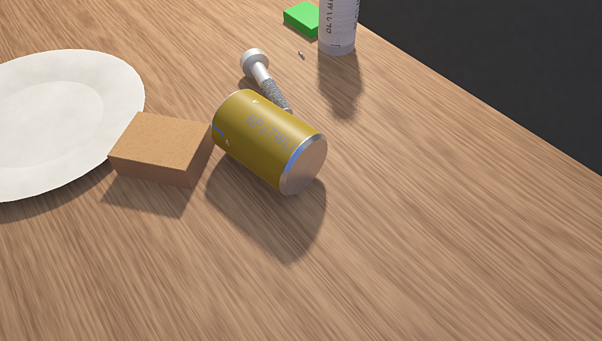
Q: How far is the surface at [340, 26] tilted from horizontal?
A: 90 deg
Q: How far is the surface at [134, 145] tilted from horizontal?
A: 0 deg
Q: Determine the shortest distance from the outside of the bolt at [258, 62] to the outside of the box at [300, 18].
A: 9.4 cm
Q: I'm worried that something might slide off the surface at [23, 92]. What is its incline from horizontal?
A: 1 deg
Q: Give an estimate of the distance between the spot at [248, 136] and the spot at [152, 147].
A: 11.2 cm
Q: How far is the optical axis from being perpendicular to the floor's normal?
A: 52 deg
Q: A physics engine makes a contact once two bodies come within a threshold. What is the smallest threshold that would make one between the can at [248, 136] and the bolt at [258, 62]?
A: 1.2 cm
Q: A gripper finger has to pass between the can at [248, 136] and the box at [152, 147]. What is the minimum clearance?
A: 0.9 cm
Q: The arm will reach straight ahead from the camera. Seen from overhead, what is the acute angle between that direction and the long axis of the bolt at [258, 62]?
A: 24 deg
